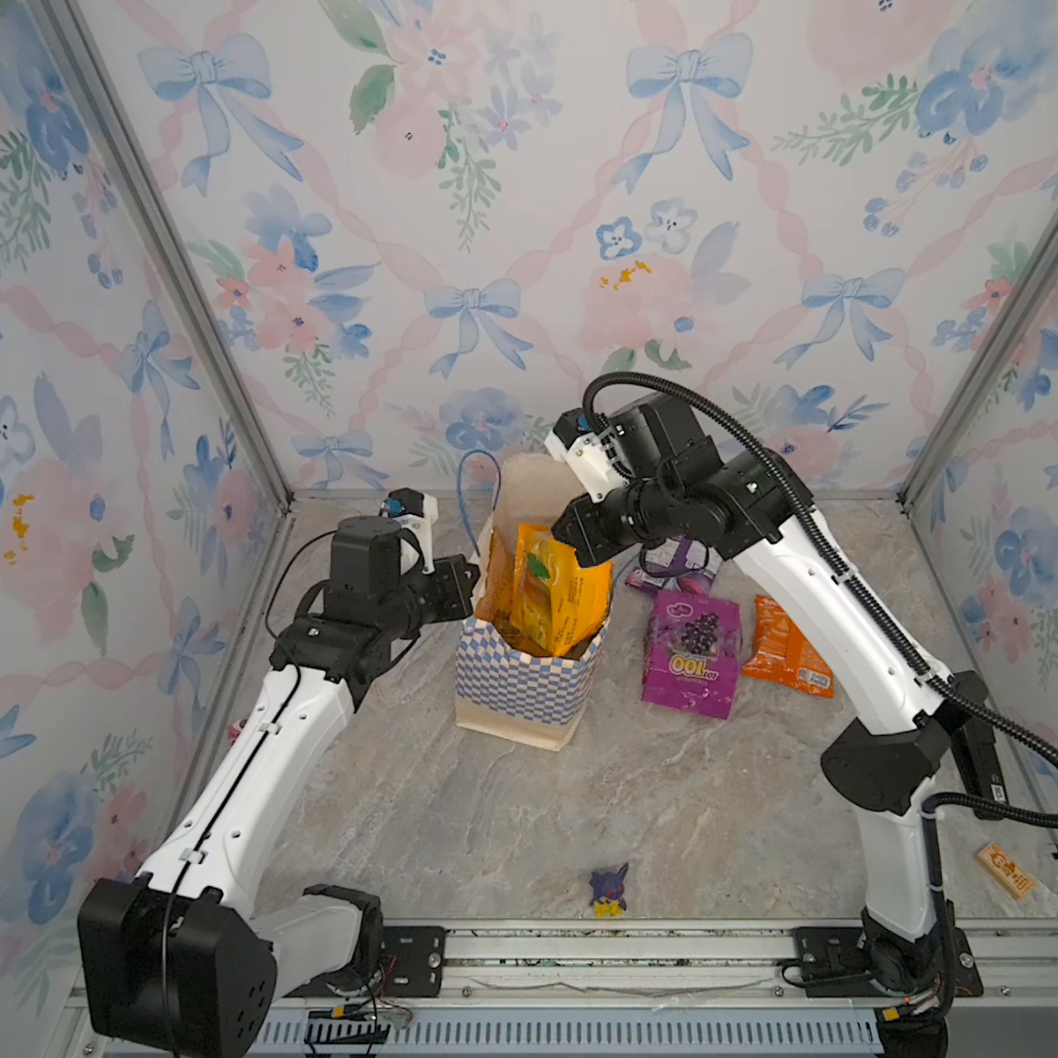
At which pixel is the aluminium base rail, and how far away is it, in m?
(512, 987), 0.741 m
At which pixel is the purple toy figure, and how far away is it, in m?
(607, 889), 0.758 m
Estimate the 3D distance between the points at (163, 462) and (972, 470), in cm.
125.8
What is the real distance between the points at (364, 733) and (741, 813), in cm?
52.7
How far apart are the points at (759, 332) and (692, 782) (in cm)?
68.0
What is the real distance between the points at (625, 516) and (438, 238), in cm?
55.0
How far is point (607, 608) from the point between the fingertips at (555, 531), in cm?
10.4
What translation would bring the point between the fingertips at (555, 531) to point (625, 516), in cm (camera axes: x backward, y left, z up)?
12.3, -6.5, 0.8
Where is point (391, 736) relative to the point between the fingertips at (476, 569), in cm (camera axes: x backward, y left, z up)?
-13.8, 13.7, -23.8
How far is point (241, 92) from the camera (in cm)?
77.4
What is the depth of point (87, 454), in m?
0.759
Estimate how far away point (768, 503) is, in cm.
50.3
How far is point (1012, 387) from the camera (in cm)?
100.6
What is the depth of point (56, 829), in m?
0.707
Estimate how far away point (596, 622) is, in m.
0.735
